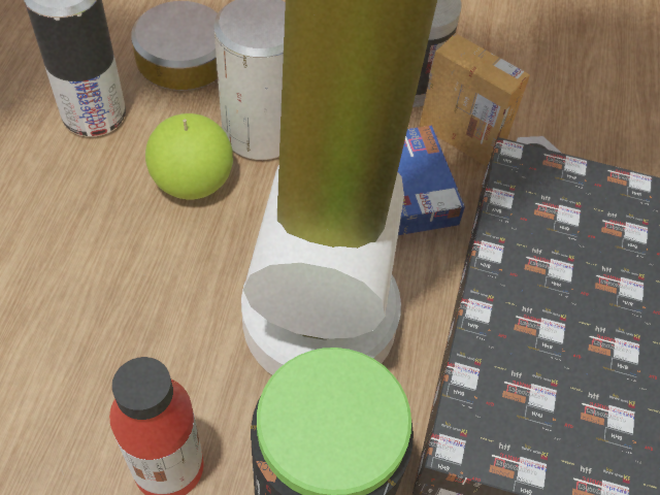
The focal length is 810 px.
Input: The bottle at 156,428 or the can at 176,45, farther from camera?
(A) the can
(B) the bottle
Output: (A)
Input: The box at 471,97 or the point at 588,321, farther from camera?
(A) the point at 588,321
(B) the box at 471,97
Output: (B)
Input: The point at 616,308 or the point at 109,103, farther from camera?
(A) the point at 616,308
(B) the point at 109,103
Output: (B)
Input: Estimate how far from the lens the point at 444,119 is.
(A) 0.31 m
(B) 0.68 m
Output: (B)
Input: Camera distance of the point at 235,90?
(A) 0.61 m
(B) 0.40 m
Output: (A)
